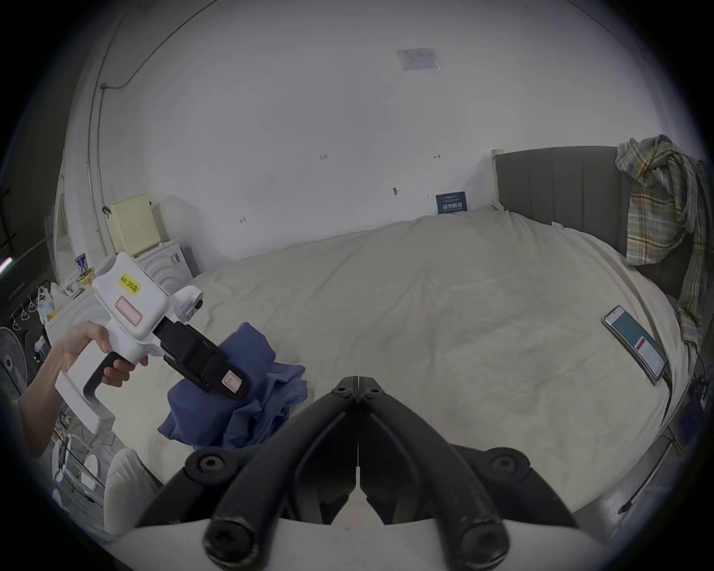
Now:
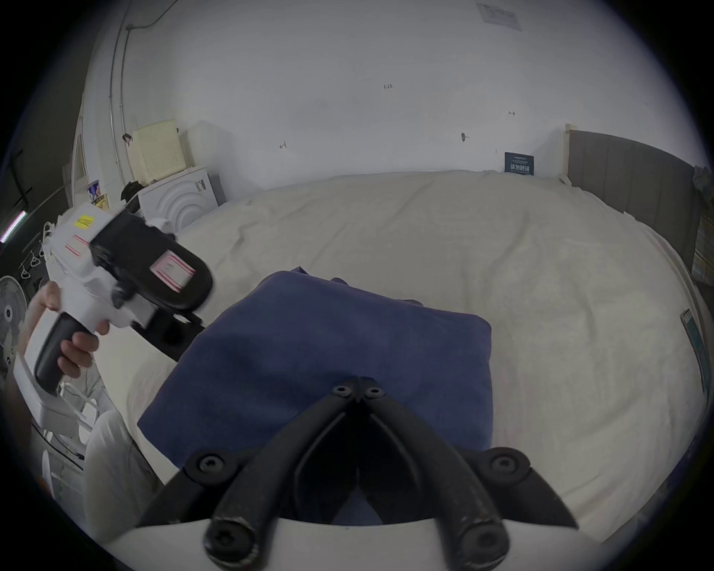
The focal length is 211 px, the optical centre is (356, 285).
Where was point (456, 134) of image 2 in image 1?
[388, 189]
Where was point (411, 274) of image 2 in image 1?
[308, 345]
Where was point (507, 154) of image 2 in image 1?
[438, 196]
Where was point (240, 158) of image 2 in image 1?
[208, 233]
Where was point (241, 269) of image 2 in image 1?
hidden
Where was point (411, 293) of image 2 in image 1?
[304, 359]
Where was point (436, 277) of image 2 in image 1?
[322, 346]
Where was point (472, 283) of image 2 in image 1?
[344, 347]
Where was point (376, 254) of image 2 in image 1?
[292, 332]
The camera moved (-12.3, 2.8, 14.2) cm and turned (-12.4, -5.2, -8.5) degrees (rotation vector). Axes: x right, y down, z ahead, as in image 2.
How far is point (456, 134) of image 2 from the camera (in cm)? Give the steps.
Same point in image 1: (388, 189)
Lens distortion: too large to triangulate
Depth ≈ 76.8 cm
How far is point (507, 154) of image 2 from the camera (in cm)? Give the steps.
Same point in image 1: (438, 196)
Lens distortion: too large to triangulate
Depth ≈ 73.6 cm
